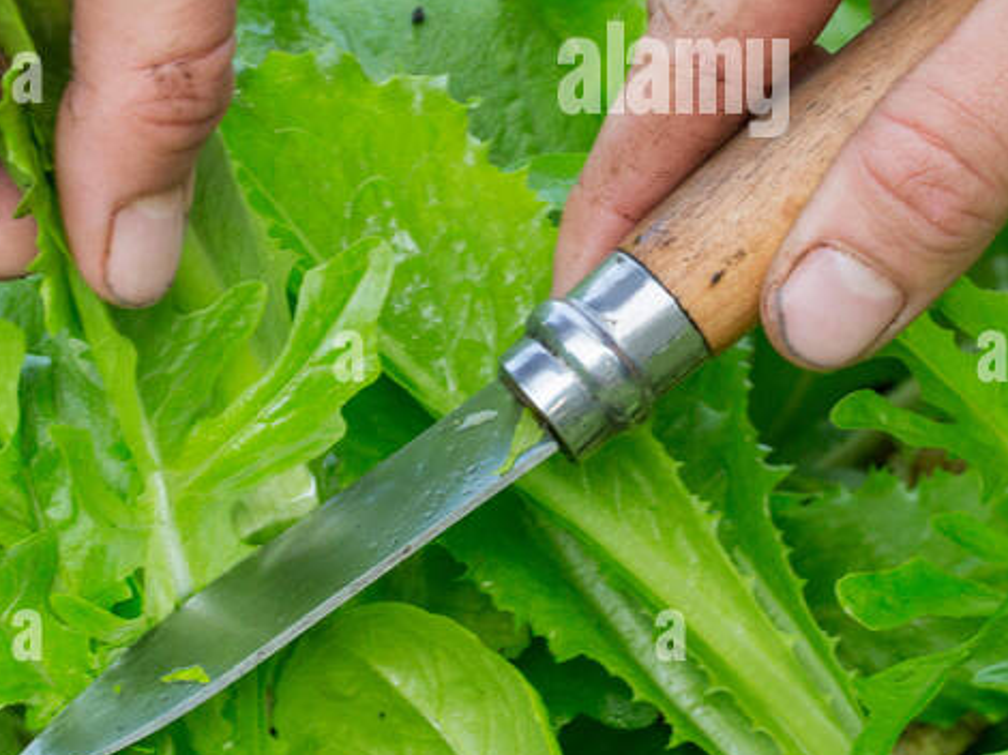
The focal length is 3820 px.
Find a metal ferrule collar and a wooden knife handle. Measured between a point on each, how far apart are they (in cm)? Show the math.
Metal ferrule collar: pixel (601, 354), depth ~ 45.2 cm
Wooden knife handle: pixel (796, 155), depth ~ 45.7 cm
Gap in the image plane ~ 3.3 cm
Depth gap = 45.7 - 45.2 = 0.5 cm
Straight-line distance = sqrt(gap in the image plane**2 + depth gap**2) = sqrt(3.3**2 + 0.5**2) = 3.3 cm
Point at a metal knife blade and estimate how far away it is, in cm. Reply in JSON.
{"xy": [292, 584], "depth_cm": 45.6}
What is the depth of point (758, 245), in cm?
45.4
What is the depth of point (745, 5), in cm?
47.0
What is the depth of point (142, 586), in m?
0.474
